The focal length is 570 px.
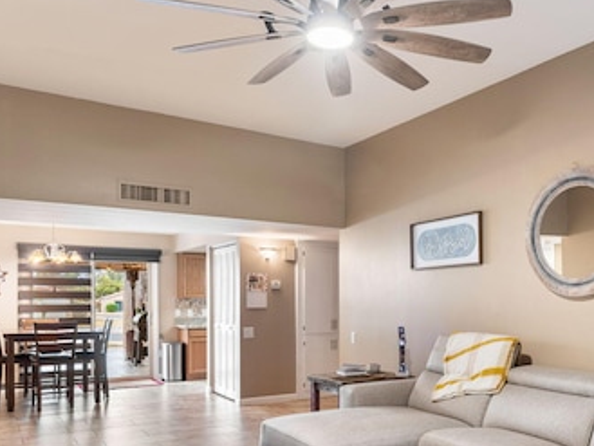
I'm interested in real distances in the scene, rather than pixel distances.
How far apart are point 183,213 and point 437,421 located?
289 centimetres

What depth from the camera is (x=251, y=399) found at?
707 cm

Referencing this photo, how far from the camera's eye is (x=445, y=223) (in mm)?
4589

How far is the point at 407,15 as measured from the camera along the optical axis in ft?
7.74

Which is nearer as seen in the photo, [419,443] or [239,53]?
[419,443]

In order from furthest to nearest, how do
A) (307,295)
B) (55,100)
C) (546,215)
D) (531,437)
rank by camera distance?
(307,295), (55,100), (546,215), (531,437)

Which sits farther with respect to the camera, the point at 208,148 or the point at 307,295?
the point at 307,295

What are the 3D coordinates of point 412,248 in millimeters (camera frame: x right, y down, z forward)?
(1040, 229, 4989)

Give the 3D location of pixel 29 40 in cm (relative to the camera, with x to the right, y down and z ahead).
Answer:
(-155, -106, 388)

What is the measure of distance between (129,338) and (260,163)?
8565 millimetres

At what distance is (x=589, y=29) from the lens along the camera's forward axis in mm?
3273

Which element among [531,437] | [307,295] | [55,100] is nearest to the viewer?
[531,437]

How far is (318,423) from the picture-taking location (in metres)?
3.52

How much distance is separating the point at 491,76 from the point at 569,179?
103 centimetres

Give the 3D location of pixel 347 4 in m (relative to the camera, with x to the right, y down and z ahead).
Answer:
(0.22, -0.86, 2.37)

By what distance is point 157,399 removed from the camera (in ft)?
25.3

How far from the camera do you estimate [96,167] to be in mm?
4943

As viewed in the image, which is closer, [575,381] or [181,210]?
[575,381]

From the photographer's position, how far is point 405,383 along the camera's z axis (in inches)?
165

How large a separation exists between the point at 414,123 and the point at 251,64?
170 cm

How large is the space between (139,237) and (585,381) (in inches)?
339

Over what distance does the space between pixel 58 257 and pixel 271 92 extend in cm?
612

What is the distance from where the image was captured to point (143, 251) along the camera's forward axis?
33.8ft
